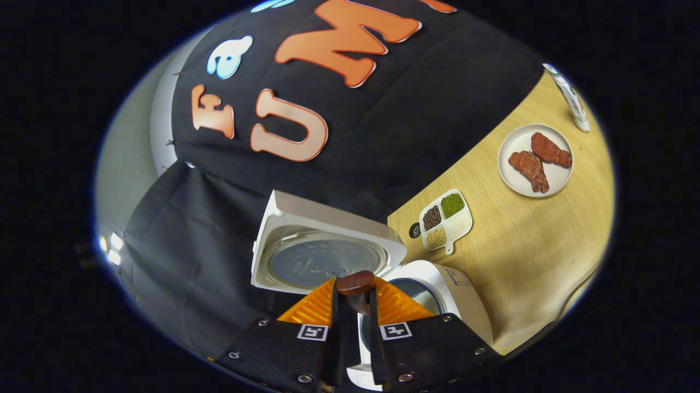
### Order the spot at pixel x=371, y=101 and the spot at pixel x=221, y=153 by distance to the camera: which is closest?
the spot at pixel x=371, y=101

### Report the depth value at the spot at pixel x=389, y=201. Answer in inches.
31.4 inches

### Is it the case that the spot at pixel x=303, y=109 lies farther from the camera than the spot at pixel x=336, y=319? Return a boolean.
true

